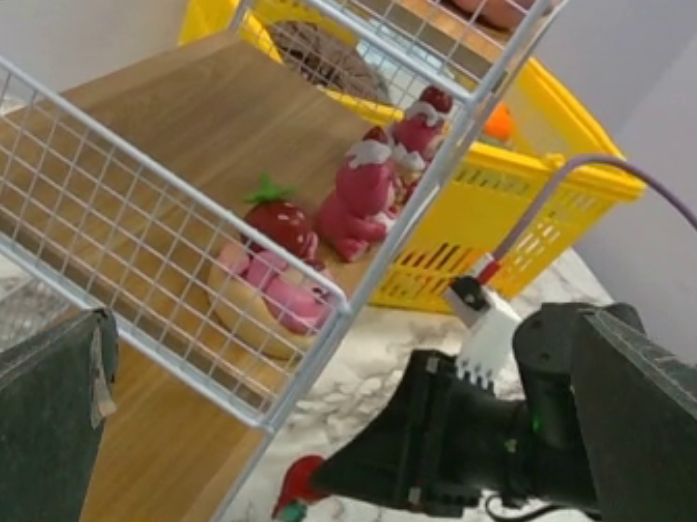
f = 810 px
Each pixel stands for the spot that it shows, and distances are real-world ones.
The straight-line distance between the spot at pixel column 156, row 450 and the spot at pixel column 642, row 1 is 883 millimeters.
In terms of distance to the camera, between the spot at pixel column 652, row 102 and the spot at pixel column 569, row 334 the larger belongs to the spot at pixel column 652, row 102.
From the lens, the spot at pixel column 642, row 1 is about 1085 millimeters away.
When the spot at pixel column 94, row 94 and the spot at pixel column 1, row 313 are compared by camera distance, the farther is the spot at pixel column 1, row 313.
The z-distance from the camera to the spot at pixel column 44, row 158 is 379 millimeters.
Straight-line distance, the spot at pixel column 94, row 94 to the spot at pixel column 569, row 334: 290 millimeters.
The camera is separated from the spot at pixel column 156, row 450 by 591 millimeters.
